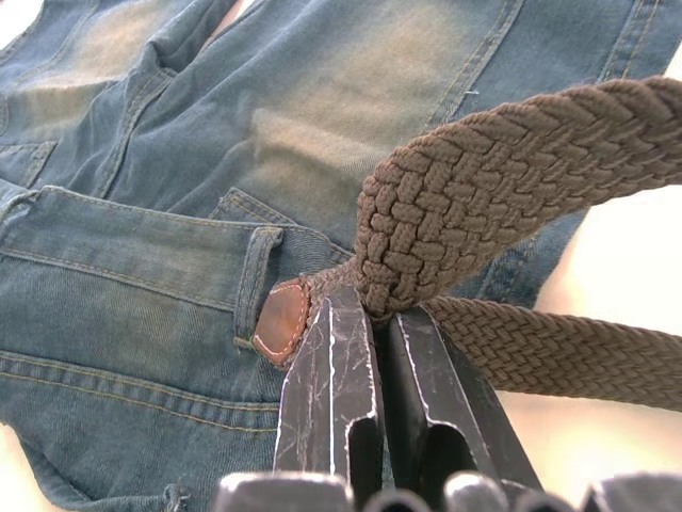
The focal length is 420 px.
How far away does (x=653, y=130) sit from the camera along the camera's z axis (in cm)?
7.7

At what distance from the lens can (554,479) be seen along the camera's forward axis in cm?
13.3

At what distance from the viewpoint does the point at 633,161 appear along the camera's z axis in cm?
8.0

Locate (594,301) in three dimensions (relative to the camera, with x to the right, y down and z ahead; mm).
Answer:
(93, 18, 154)

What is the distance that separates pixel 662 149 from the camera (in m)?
0.078

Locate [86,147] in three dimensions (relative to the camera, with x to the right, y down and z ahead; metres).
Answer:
(-0.184, -0.075, 0.297)

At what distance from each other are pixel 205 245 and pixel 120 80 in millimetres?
202

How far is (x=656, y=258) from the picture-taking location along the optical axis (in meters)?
0.155

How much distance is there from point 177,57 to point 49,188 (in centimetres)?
13.3

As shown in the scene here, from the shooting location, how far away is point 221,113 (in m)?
0.259

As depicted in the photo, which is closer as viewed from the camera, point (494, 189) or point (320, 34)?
point (494, 189)

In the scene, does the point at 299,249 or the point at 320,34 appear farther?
the point at 320,34

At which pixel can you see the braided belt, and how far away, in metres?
(480, 203), 0.081 metres

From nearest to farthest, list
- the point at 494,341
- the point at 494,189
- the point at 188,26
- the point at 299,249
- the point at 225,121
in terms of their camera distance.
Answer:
the point at 494,189 < the point at 494,341 < the point at 299,249 < the point at 225,121 < the point at 188,26

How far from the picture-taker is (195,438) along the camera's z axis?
0.516 ft

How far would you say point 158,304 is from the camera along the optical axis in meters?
0.196

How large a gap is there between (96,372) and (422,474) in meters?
0.173

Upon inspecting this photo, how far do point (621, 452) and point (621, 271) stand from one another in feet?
0.210
